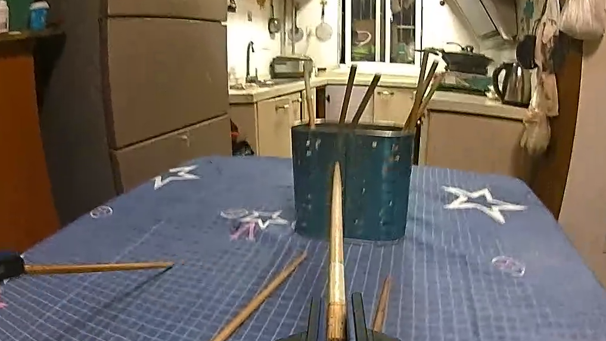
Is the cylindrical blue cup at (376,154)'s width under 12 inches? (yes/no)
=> Yes
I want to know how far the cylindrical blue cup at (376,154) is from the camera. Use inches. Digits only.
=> 16.5
